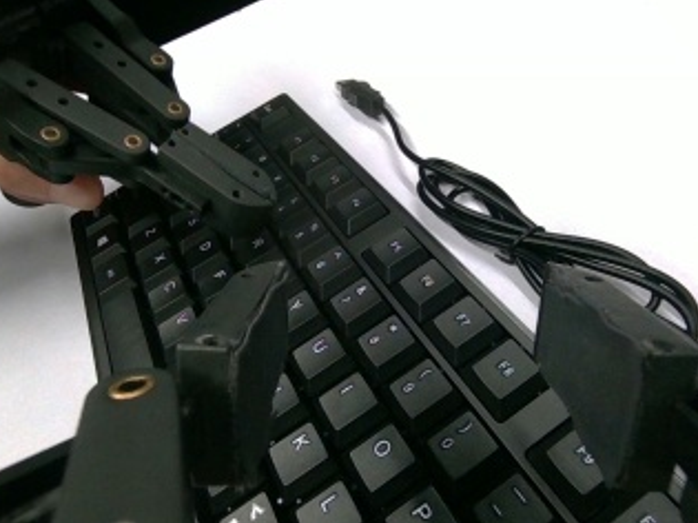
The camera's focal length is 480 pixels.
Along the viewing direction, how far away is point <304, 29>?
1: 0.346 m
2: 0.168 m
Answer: 1
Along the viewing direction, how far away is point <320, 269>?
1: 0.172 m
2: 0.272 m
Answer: 1
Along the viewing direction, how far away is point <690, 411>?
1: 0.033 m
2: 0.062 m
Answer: 2
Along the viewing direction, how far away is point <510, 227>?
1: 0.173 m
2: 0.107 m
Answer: 1
